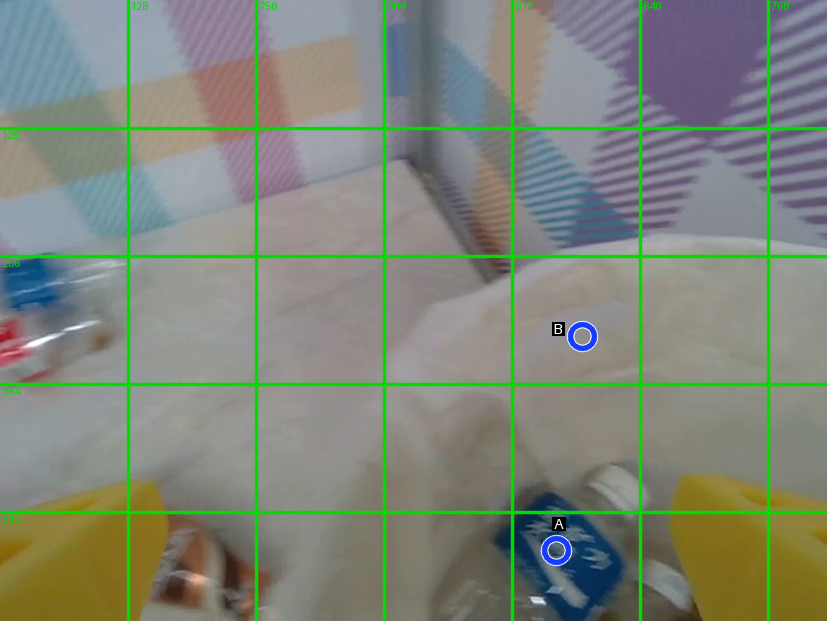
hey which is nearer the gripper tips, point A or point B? point B
